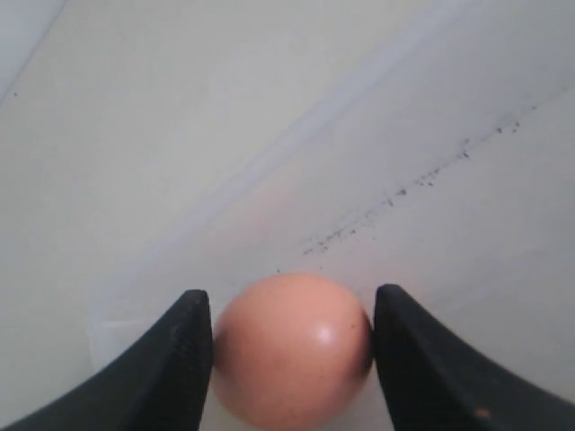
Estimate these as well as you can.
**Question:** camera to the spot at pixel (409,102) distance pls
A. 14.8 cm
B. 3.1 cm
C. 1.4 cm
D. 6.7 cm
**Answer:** A

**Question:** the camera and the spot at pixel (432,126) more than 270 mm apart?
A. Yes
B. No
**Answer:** B

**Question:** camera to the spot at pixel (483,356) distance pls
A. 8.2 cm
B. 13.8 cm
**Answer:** A

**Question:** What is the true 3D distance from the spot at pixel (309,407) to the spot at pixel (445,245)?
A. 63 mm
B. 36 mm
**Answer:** A

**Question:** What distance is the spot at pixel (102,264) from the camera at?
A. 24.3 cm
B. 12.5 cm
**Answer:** A

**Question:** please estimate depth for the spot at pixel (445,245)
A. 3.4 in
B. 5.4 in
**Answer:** B

